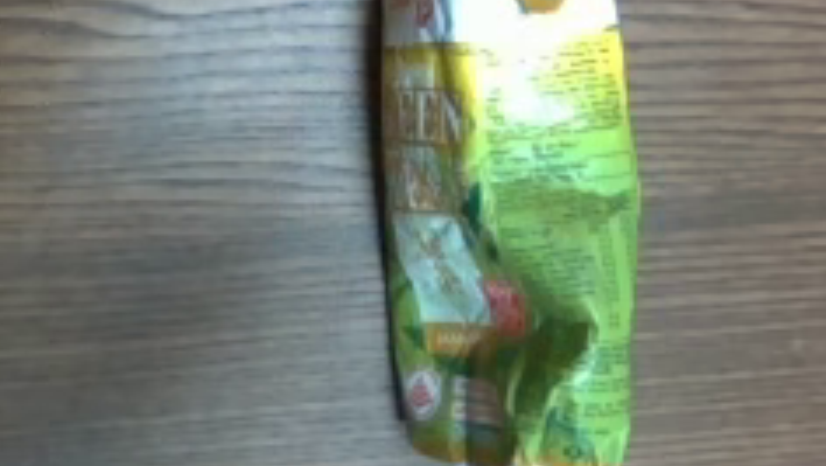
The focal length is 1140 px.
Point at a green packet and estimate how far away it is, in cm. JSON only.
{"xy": [509, 162], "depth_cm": 25.8}
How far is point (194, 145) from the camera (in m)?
0.299
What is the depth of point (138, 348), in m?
0.304
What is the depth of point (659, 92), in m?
0.314
